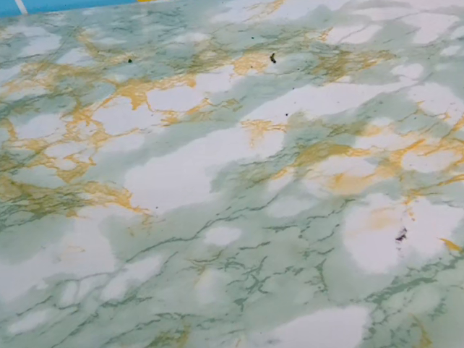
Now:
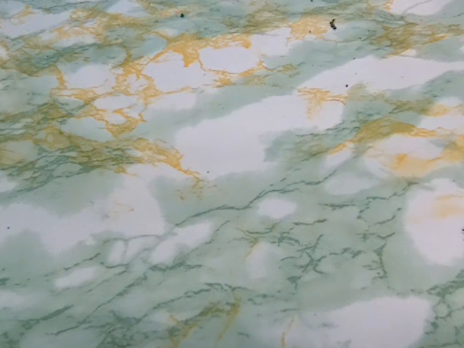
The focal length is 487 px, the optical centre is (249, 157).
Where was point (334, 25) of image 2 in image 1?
[274, 59]
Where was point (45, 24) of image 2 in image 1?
out of view
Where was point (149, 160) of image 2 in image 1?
[100, 202]
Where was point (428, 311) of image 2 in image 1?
[366, 318]
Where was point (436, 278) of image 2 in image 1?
[372, 287]
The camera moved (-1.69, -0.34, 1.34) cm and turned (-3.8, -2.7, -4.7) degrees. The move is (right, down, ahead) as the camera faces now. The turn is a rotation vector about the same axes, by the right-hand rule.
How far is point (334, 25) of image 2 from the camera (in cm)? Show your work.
Match in image 1: (274, 59)
Lens distortion: small, but non-square pixels can throw off triangulation
Estimated depth ≈ 32.2 cm
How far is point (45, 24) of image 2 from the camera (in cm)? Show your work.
Match in image 1: out of view, so can't triangulate
Estimated depth ≈ 34.5 cm
